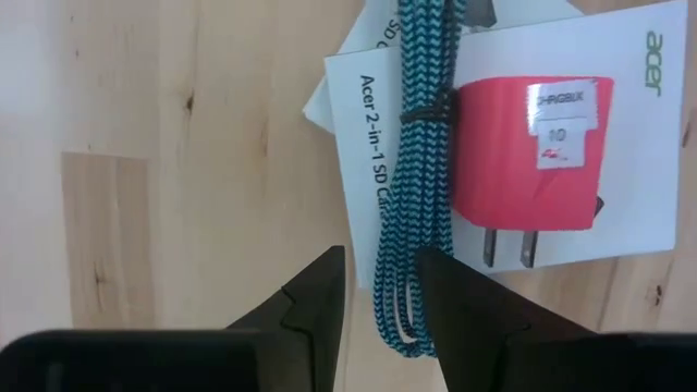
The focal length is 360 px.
> Would you say the small red block @ (530, 150) sits to the left of the gripper? Answer yes or no.
no
> The flat white packets @ (640, 163) is the target. Which way does the small red block @ (530, 150) have to move in the image to reach it, right or left?
right
> Which vertical direction in the image leads the gripper toward the small red block @ (530, 150)?
up
